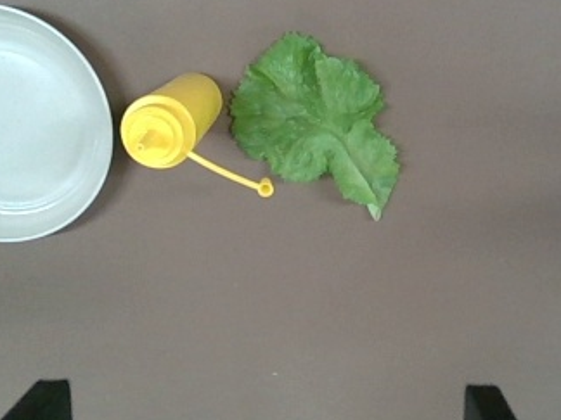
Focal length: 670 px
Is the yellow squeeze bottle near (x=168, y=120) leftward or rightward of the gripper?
Left.

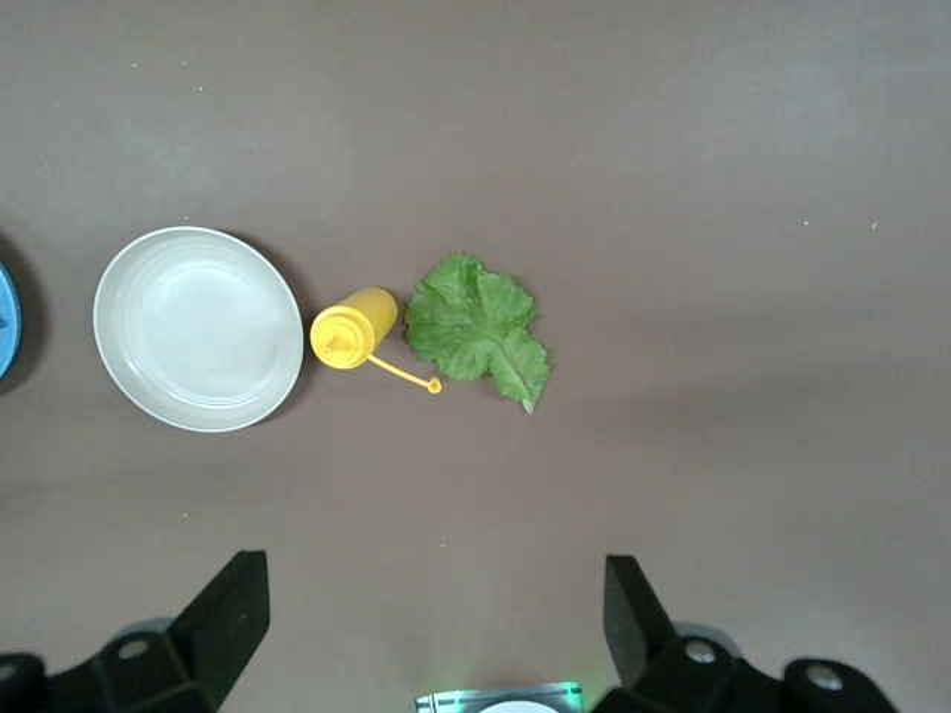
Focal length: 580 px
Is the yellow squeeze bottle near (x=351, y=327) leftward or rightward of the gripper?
Left.

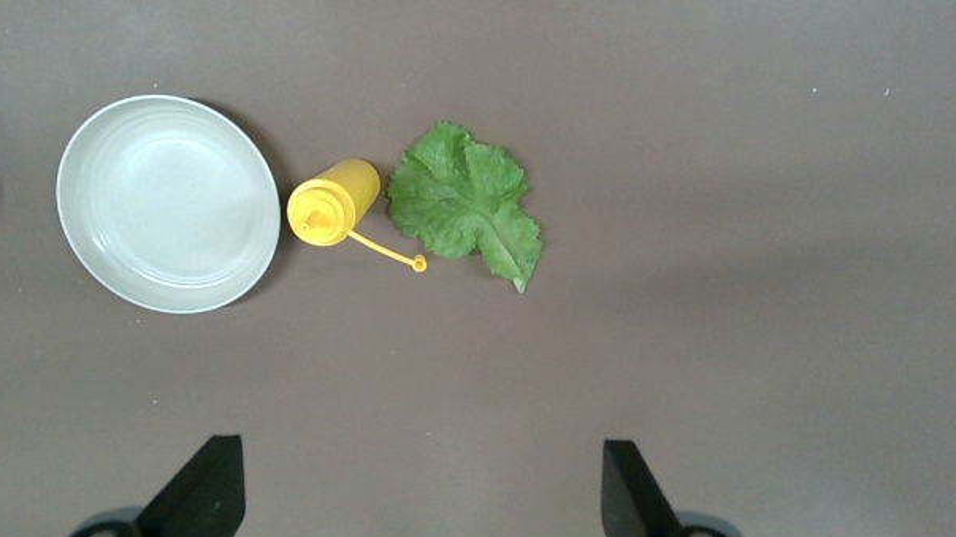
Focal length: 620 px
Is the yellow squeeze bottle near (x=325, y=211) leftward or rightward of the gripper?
Left.

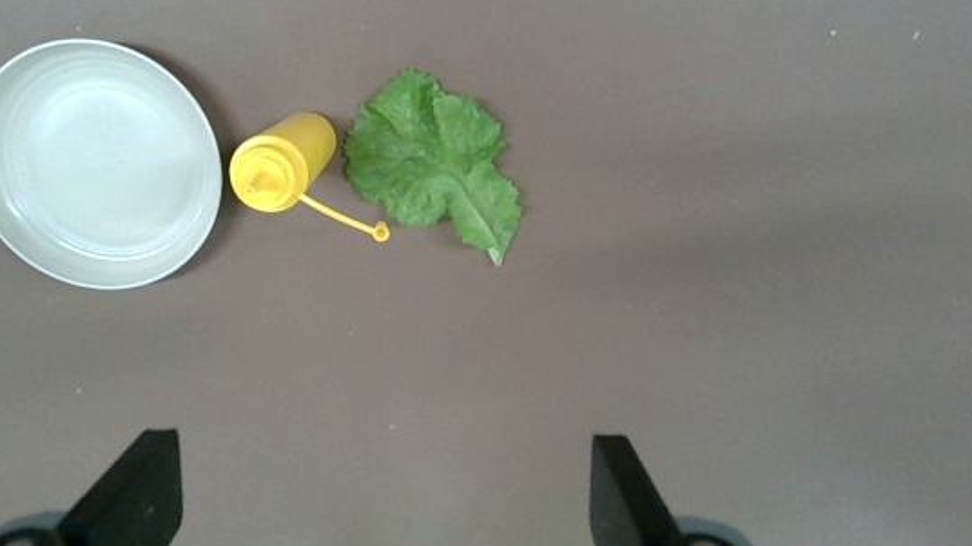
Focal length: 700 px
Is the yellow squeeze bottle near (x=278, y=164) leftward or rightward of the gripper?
Left.

